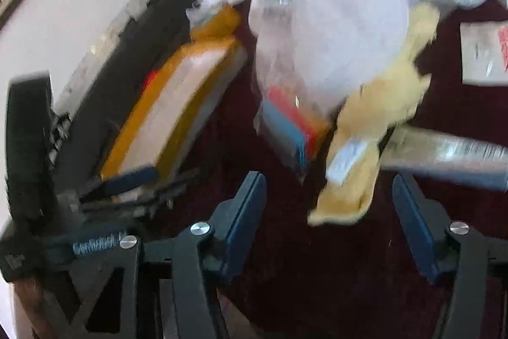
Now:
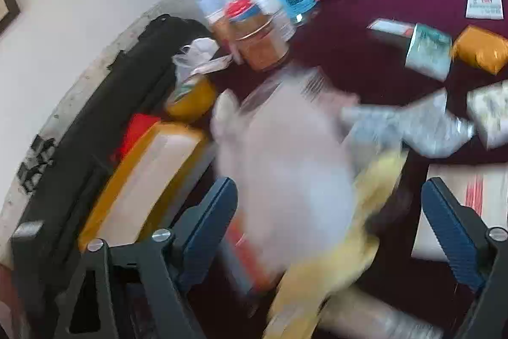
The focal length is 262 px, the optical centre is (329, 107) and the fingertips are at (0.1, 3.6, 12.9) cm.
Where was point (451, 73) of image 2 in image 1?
out of view
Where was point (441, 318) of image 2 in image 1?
[506, 139]
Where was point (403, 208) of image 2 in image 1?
[444, 54]
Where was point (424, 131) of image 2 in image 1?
out of view
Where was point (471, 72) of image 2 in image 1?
out of view
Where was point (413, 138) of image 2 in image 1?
[441, 1]
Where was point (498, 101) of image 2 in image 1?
out of view
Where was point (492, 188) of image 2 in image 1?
out of view
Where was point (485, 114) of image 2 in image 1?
out of view
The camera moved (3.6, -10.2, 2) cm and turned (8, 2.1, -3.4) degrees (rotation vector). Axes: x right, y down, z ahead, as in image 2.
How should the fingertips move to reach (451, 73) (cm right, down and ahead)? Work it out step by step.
Same point in image 1: out of view, so can't triangulate
Estimated depth ≈ 30.4 cm
Right of the camera ≈ 15.4 cm
Down from the camera ≈ -4.3 cm
From the fingertips = (right, down, depth) - fingertips = (15.4, -4.3, 30.4) - (0.1, 3.6, 12.9) = (15.3, -7.9, 17.5) cm
If I closed now, would that point be between the fingertips? no
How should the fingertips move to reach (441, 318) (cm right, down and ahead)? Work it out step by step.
Same point in image 1: (506, 139)
Lens distortion: too large to triangulate
Estimated depth ≈ 13.2 cm
Right of the camera ≈ 8.2 cm
Down from the camera ≈ 15.5 cm
From the fingertips = (right, down, depth) - fingertips = (8.2, 15.5, 13.2) - (0.1, 3.6, 12.9) = (8.1, 11.9, 0.3) cm
If I closed now, would that point be between the fingertips? no
